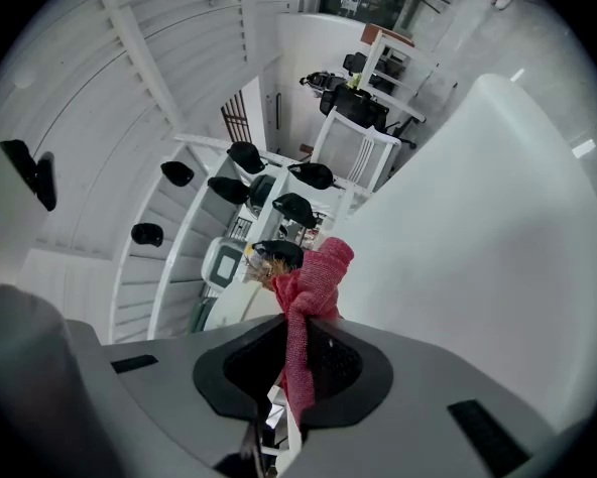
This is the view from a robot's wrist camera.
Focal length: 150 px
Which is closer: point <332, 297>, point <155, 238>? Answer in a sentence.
From the camera's viewpoint, the closer of point <332, 297> and point <155, 238> is point <332, 297>.
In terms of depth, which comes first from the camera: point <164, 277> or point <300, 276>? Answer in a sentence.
Of point <164, 277> and point <300, 276>, the shallower in depth is point <300, 276>.
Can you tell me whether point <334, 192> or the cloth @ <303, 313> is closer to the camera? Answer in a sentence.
In this photo, of point <334, 192> and the cloth @ <303, 313>, the one closer to the camera is the cloth @ <303, 313>.
